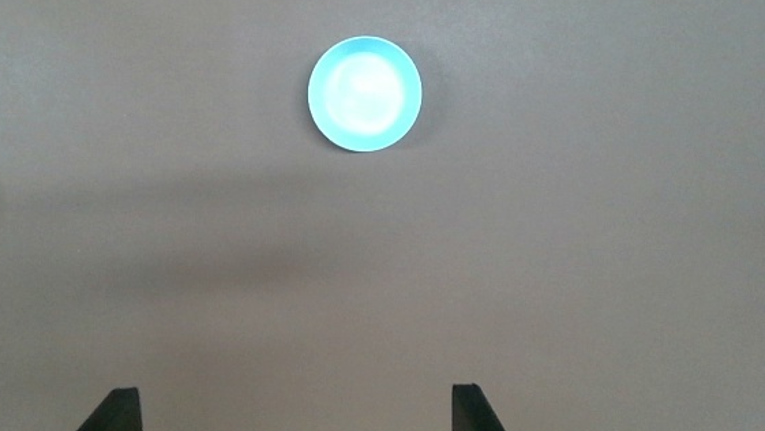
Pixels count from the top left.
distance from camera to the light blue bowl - 23.4 in
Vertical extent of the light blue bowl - 0.7 in
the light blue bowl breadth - 4.8 in
